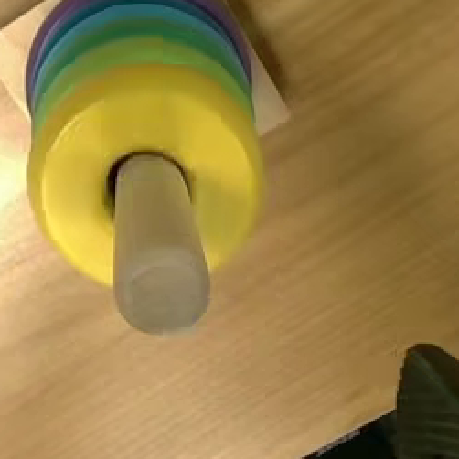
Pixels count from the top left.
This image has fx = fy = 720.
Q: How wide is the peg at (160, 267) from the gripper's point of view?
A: about 15 mm
